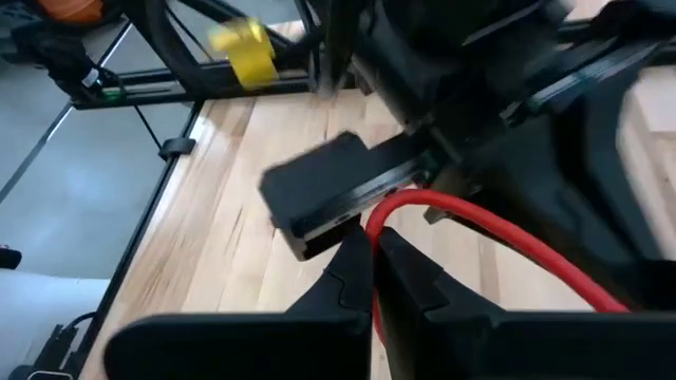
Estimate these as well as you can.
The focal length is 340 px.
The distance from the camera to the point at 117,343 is 3.4 centimetres.
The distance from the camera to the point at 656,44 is 12.1 centimetres.
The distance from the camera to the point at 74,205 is 168.6 centimetres.
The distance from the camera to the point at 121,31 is 255.4 centimetres.
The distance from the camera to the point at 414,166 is 11.4 centimetres.
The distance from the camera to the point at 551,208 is 10.3 centimetres.
